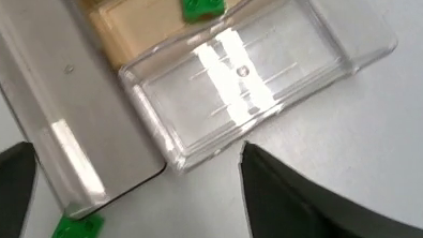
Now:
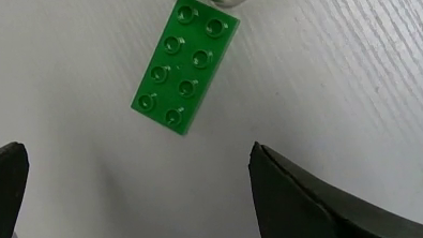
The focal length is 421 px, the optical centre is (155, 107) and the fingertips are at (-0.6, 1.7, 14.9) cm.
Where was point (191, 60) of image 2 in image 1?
out of view
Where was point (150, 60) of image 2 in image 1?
out of view
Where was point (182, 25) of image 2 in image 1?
[69, 222]
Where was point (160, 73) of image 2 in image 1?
out of view
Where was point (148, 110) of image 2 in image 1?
out of view
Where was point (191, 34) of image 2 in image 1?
[74, 228]
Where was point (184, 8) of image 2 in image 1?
[69, 216]
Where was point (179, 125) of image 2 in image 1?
out of view
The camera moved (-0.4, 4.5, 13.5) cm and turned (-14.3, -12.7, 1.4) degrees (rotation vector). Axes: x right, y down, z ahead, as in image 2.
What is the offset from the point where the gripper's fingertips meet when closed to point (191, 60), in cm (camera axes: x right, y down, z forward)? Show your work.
Match in image 1: out of view, so can't triangulate
Depth ≈ 20.3 cm
Right of the camera = (x − centre x) × depth ÷ focal length = (191 − 155) × 20.3 ÷ 421 = 1.7 cm
Down from the camera = (y − centre y) × depth ÷ focal length = (60 − 107) × 20.3 ÷ 421 = -2.3 cm
From the fingertips = (right, down, depth) − fingertips = (1.7, -2.3, 20.3) − (-0.6, 1.7, 14.9) = (2.3, -4.0, 5.4) cm
Is that point where the fingertips would close? no
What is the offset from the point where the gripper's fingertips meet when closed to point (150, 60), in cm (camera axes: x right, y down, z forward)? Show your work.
Match in image 1: out of view, so can't triangulate
Depth ≈ 22.3 cm
Right of the camera = (x − centre x) × depth ÷ focal length = (150 − 155) × 22.3 ÷ 421 = -0.3 cm
Down from the camera = (y − centre y) × depth ÷ focal length = (60 − 107) × 22.3 ÷ 421 = -2.5 cm
From the fingertips = (right, down, depth) − fingertips = (-0.3, -2.5, 22.3) − (-0.6, 1.7, 14.9) = (0.3, -4.2, 7.4) cm
Is that point where the fingertips would close? no
